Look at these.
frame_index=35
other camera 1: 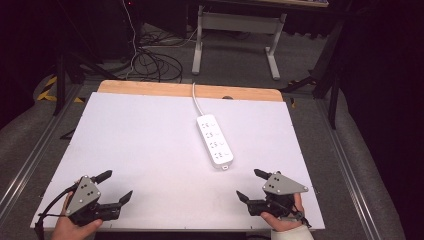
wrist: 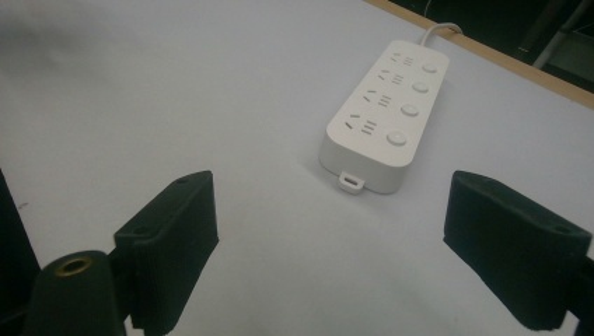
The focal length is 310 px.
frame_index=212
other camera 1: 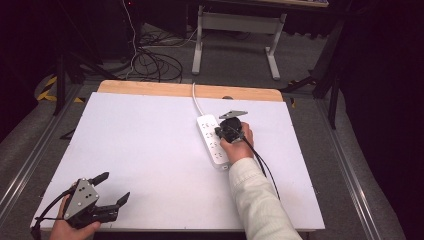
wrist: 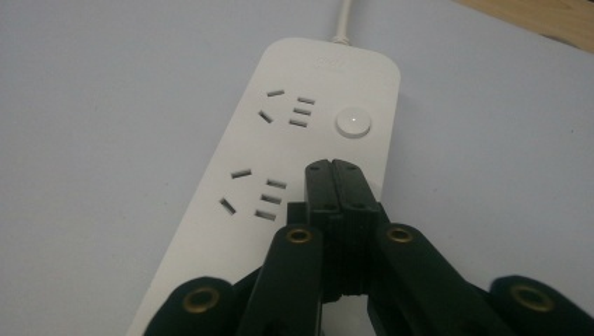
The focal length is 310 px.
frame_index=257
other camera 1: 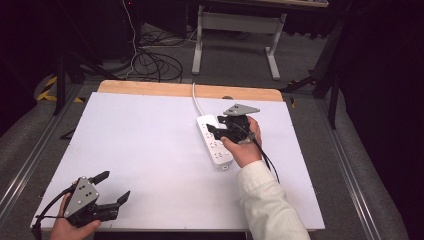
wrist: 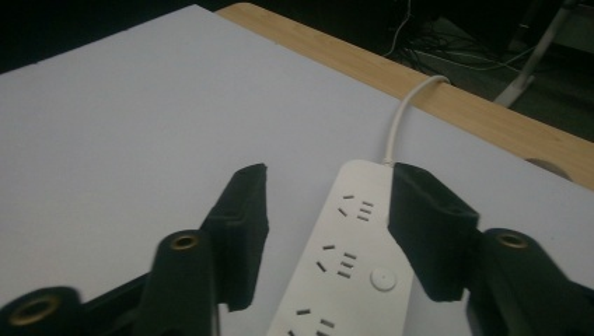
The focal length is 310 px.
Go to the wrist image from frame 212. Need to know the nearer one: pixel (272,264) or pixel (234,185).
pixel (272,264)

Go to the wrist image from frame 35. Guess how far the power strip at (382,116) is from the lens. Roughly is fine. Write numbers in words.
twenty-four centimetres

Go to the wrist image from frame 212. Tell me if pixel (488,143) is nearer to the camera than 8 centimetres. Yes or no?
no

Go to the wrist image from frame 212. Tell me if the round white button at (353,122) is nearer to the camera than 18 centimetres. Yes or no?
yes

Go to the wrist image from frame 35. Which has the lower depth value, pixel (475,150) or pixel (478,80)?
pixel (475,150)

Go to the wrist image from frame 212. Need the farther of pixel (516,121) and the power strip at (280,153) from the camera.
pixel (516,121)

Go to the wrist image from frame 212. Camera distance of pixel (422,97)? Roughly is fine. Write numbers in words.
eighteen centimetres

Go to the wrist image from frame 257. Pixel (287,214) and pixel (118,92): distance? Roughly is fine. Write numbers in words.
twenty-six centimetres

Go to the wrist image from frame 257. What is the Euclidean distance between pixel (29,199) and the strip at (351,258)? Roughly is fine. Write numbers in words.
twenty-seven centimetres

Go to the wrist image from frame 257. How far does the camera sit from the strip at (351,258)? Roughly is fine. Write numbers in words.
nineteen centimetres

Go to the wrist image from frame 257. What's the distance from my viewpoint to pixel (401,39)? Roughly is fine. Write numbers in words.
one hundred seventy-two centimetres

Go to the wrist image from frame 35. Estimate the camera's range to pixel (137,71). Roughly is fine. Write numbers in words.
thirty centimetres

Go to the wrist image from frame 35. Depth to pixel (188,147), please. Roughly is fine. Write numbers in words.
twenty-four centimetres

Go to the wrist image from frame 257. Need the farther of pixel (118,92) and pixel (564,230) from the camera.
pixel (118,92)

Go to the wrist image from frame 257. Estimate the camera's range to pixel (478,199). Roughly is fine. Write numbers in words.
twenty-five centimetres

